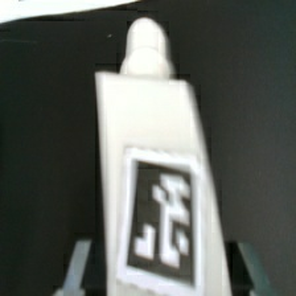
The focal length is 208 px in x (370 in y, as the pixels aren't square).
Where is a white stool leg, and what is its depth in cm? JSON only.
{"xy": [152, 146], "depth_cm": 7.1}
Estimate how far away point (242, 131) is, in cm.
11.3
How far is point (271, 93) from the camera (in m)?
0.121
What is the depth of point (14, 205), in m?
0.101
